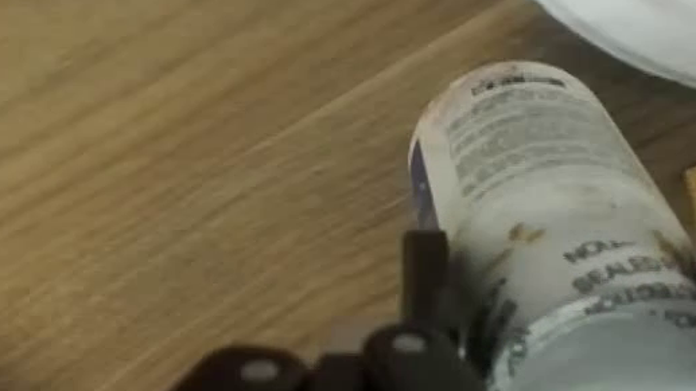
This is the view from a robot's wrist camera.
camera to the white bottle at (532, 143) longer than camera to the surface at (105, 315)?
Nope
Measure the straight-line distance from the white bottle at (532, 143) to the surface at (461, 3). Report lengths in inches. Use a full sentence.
Measured in 3D, the distance from the white bottle at (532, 143) to the surface at (461, 3) is 3.2 inches.
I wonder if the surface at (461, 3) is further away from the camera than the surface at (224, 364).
Yep
